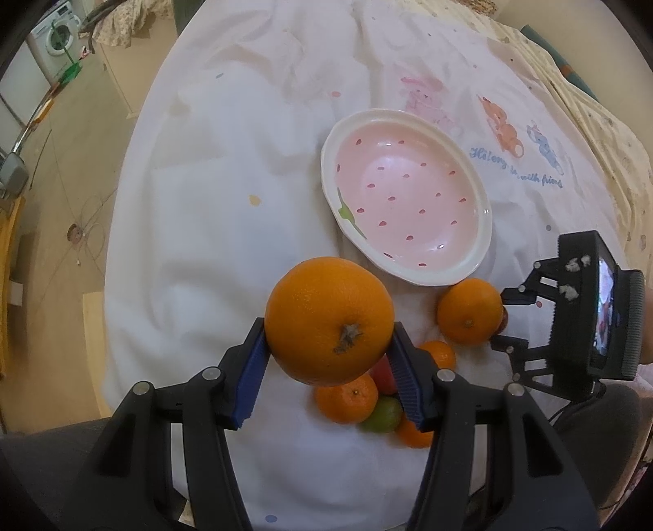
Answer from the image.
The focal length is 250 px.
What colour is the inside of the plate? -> The inside of the plate is pink with small red marks.
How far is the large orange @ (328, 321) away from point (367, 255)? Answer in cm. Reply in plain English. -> distance from the large orange @ (328, 321) to point (367, 255) is roughly 10.8 cm
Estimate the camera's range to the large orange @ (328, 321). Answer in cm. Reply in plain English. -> By my estimate, the large orange @ (328, 321) is 9.2 cm from the camera.
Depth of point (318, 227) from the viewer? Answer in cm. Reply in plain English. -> From the viewpoint of this photo, point (318, 227) is 20.2 cm away.
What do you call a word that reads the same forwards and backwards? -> A word that reads the same both ways is called a palindrome.
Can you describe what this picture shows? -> A black gripper holds an orange above a bed-like surface covered in white cloth, with a pink and white plate, more fruit and another black gripper-like device nearby.
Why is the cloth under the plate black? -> It isn't black; the cloth is white.
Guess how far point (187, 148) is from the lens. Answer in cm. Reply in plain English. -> Point (187, 148) is at a depth of 18.7 cm.
